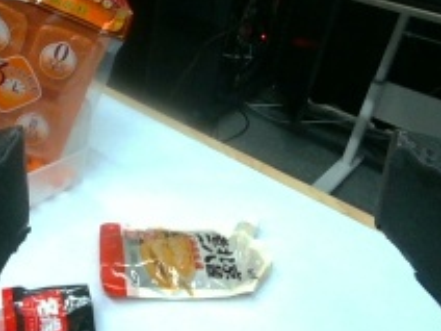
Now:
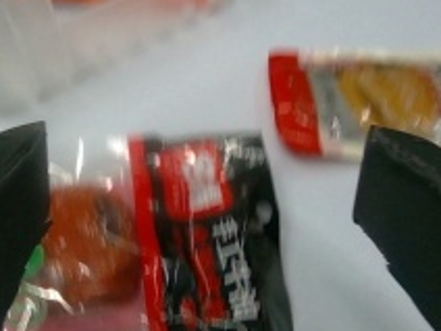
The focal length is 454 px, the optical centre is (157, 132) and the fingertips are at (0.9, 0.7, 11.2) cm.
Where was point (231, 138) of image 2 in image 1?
[69, 289]
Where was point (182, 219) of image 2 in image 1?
out of view
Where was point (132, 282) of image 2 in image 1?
out of view
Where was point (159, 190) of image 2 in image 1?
[21, 323]
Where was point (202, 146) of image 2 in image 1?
[50, 294]
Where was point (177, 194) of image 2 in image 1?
[32, 325]
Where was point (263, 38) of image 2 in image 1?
[99, 211]
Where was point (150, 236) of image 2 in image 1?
out of view
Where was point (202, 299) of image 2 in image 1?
out of view
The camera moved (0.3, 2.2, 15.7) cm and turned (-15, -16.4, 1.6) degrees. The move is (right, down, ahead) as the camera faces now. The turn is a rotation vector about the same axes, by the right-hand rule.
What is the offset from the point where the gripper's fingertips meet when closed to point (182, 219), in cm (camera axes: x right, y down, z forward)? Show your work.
Same point in image 1: out of view, so can't triangulate
Estimated depth ≈ 20.1 cm
Right of the camera = (x − centre x) × depth / focal length = (182 − 157) × 20.1 / 454 = 1.1 cm
Down from the camera = (y − centre y) × depth / focal length = (219 − 132) × 20.1 / 454 = 3.9 cm
From the fingertips = (right, down, depth) − fingertips = (1.1, 3.9, 20.1) − (0.9, 0.7, 11.2) = (0.2, 3.2, 8.9) cm
If I closed now, would that point be between the fingertips? no
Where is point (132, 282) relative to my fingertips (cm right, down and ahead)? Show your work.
Same point in image 1: out of view, so can't triangulate
Estimated depth ≈ 18.3 cm
Right of the camera = (x − centre x) × depth / focal length = (132 − 157) × 18.3 / 454 = -1.0 cm
Down from the camera = (y − centre y) × depth / focal length = (282 − 132) × 18.3 / 454 = 6.0 cm
From the fingertips = (right, down, depth) − fingertips = (-1.0, 6.0, 18.3) − (0.9, 0.7, 11.2) = (-1.9, 5.3, 7.1) cm
If I closed now, would that point be between the fingertips? no
